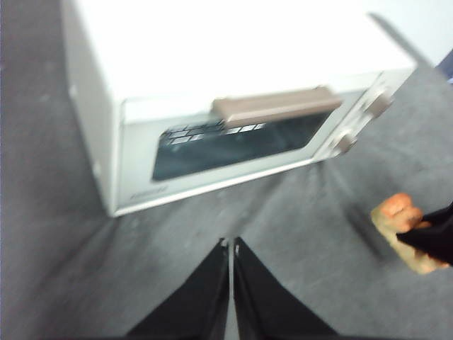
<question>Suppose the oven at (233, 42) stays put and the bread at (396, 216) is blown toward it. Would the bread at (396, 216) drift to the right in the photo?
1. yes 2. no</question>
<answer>2</answer>
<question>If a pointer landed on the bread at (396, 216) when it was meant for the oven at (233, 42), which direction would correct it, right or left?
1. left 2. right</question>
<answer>1</answer>
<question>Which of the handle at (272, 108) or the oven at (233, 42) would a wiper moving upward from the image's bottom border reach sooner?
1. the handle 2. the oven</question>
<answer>1</answer>
